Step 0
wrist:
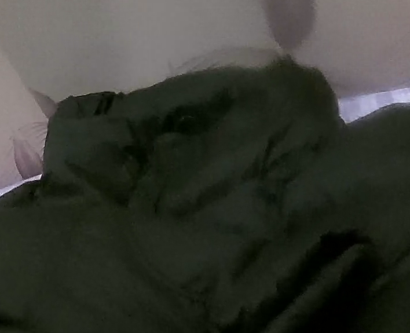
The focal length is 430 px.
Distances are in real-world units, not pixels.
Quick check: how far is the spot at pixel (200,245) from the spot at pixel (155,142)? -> about 11.7 cm
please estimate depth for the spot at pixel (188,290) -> about 17.3 cm
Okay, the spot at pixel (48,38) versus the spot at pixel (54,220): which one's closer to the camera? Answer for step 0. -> the spot at pixel (54,220)
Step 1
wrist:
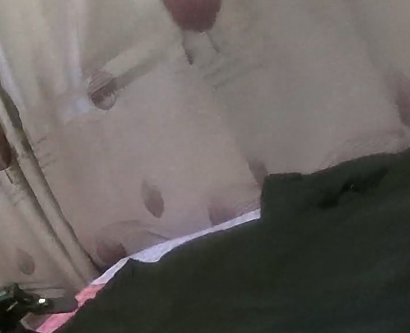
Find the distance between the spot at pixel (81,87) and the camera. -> about 79.4 cm
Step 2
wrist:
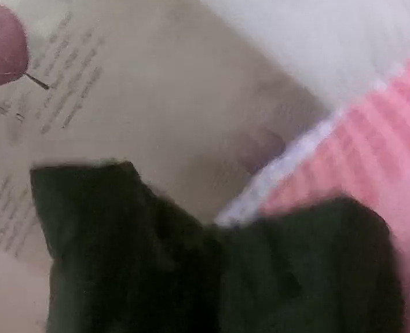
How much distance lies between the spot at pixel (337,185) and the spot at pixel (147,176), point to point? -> about 25.4 cm
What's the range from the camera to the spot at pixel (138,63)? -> about 45.4 cm
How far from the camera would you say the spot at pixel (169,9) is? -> about 43.0 cm
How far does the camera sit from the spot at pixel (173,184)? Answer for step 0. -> about 23.9 cm
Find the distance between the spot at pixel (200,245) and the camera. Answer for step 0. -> about 18.9 cm
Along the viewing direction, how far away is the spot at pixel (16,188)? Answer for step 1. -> about 88.7 cm
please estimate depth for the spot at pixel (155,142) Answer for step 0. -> about 28.9 cm
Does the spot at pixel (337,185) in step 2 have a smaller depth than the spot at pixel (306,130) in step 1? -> yes
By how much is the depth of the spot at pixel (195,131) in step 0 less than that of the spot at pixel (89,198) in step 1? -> 58.6 cm
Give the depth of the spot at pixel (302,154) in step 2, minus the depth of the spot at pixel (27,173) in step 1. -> -41.7 cm
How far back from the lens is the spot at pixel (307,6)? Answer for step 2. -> about 40.9 cm
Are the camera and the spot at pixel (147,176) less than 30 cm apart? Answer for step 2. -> no
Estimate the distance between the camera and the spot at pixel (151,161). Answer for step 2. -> about 50.8 cm
